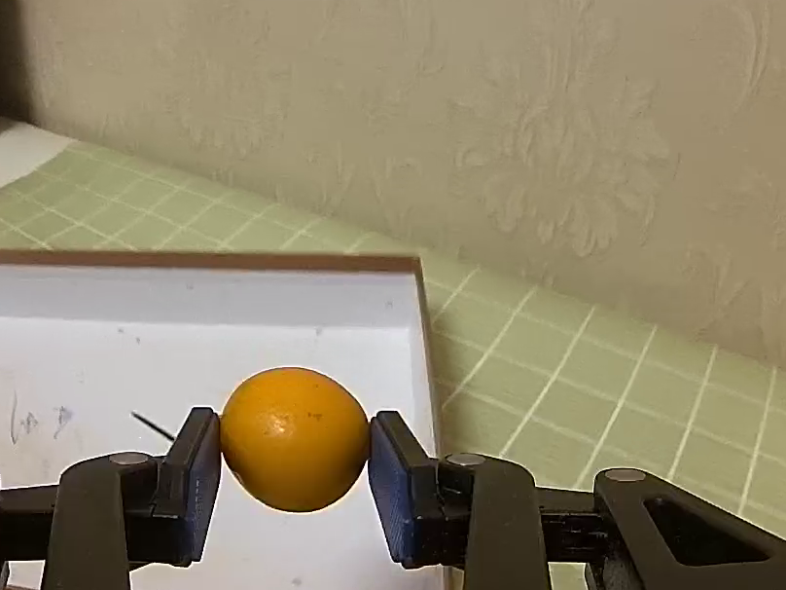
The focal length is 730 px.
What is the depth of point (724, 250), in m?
0.35
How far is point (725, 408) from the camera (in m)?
0.31
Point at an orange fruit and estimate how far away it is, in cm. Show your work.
Location: (294, 434)
Edges: (256, 498), (329, 379)
Size in the image = sqrt((329 - 256)^2 + (498 - 379)^2) = 140 px
True size: about 2.7 cm
Depth = focal length * true size / size in the image = 730 * 2.7 / 140 = 14.1 cm
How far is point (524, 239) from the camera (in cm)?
43.2
